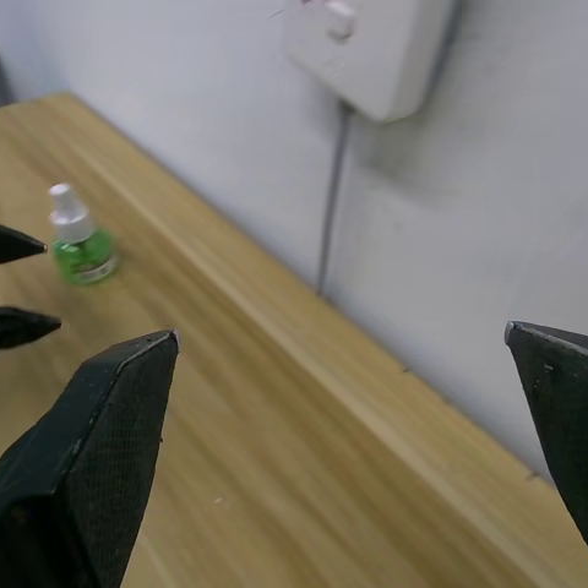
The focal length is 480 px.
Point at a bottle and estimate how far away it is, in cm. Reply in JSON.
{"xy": [82, 250], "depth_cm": 36.2}
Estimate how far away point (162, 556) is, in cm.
23.8
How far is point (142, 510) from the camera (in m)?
0.08
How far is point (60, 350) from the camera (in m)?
0.32
